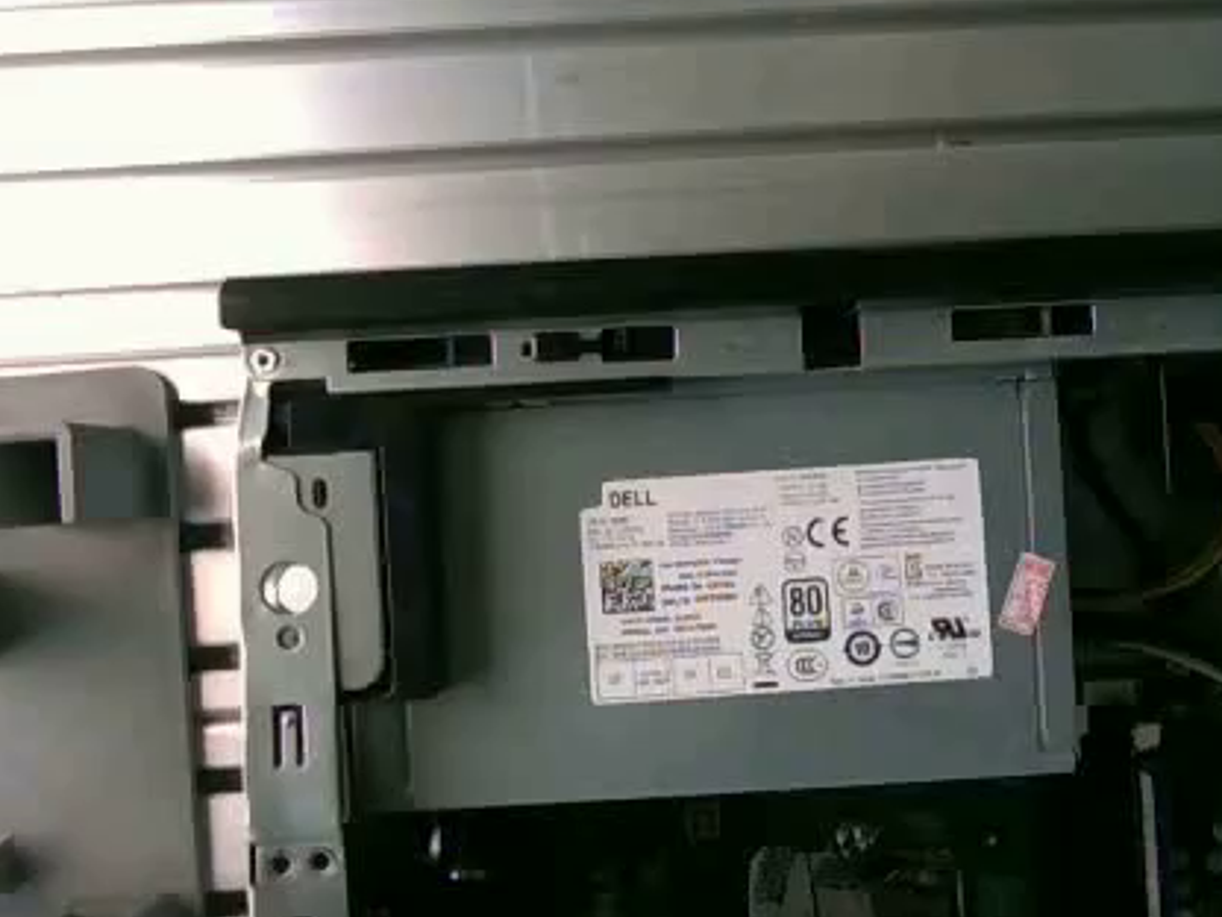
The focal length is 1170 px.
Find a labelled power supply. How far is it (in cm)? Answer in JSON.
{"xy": [744, 583], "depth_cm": 22.5}
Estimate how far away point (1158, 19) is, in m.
0.386
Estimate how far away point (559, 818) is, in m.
0.363
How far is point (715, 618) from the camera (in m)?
0.224
